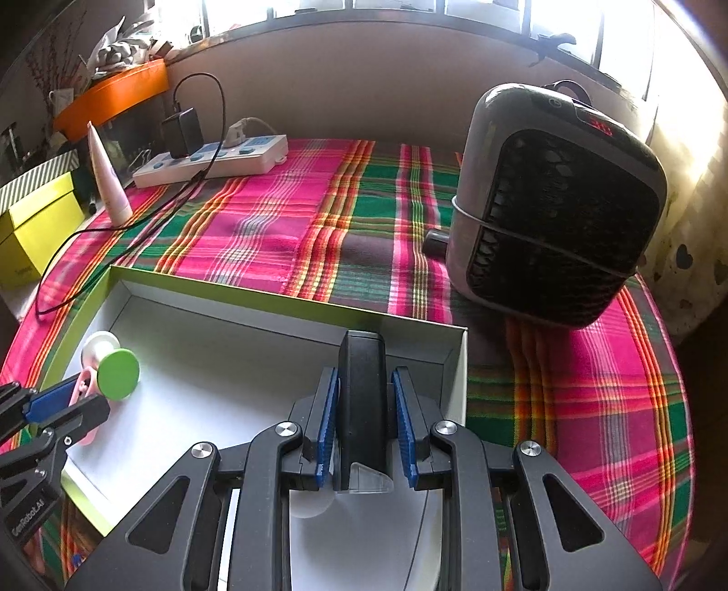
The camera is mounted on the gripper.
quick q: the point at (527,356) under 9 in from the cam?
Yep

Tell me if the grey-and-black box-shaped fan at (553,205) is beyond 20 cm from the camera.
Nope

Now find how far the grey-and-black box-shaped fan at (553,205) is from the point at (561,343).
That's roughly 10.0 cm.

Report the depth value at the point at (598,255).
It's roughly 10.1 cm from the lens.

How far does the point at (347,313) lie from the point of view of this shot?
About 12.4 cm from the camera.

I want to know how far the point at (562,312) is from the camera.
That's 13.4 cm.

